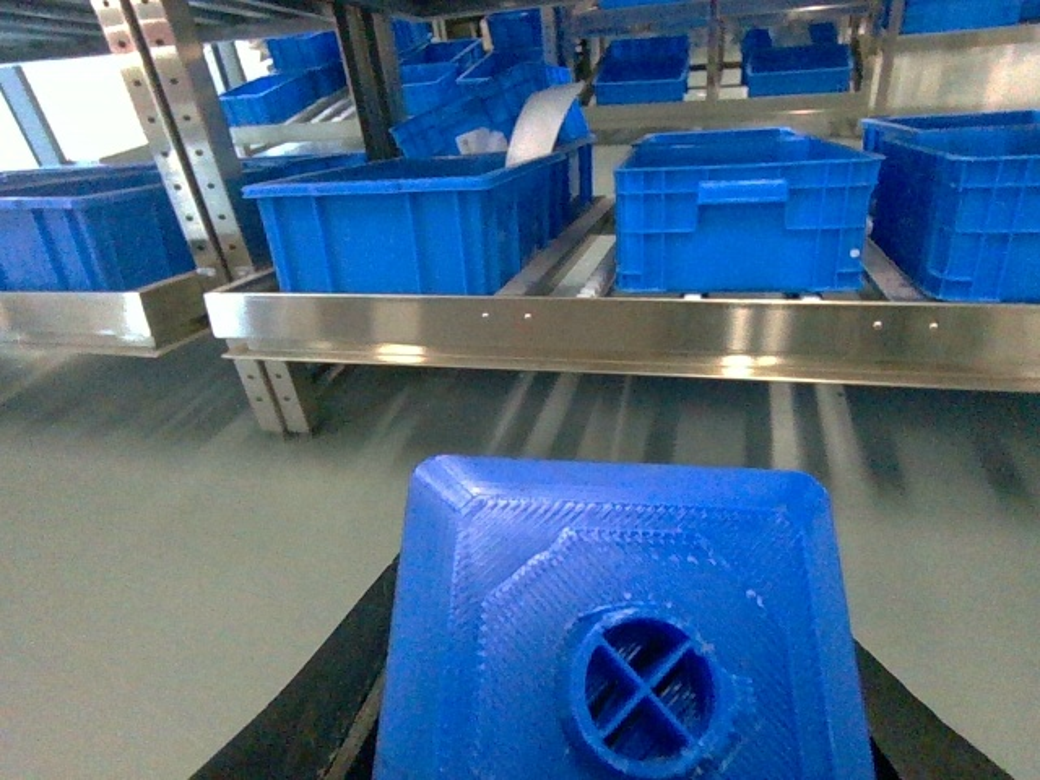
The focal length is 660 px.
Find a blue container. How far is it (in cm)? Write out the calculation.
Location: (738, 210)
Edges: (616, 211), (866, 211)
Span in the image = 866 - 616 = 250 px
Real span: about 30.3 cm
Distance = focal length * real span / span in the image = 660 * 30.3 / 250 = 80.0 cm
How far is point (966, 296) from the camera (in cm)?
78.0
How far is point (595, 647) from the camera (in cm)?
6.3
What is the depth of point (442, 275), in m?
0.893
